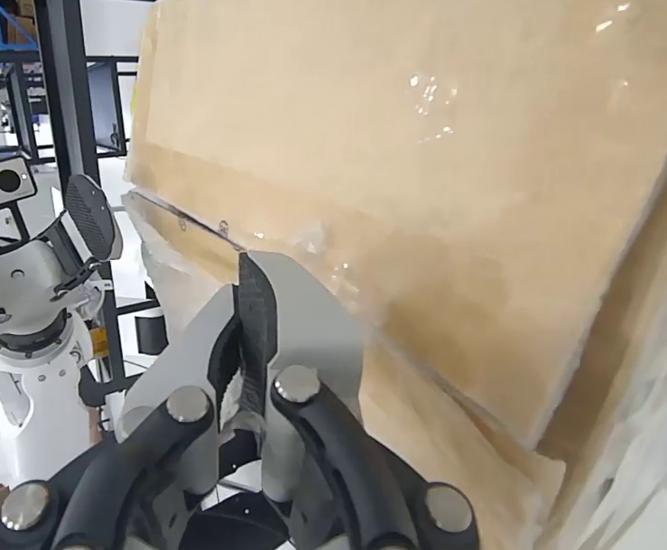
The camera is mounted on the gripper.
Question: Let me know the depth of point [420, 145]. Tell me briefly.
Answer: It's about 11.7 cm away.

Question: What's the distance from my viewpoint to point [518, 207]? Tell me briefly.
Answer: Point [518, 207] sits about 9.9 cm away.

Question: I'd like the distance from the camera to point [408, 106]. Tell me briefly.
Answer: 11.8 cm.

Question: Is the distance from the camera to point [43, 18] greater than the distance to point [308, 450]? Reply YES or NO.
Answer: YES.

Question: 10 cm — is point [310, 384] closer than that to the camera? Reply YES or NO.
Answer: YES.

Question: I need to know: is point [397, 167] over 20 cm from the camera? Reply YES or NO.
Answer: NO.

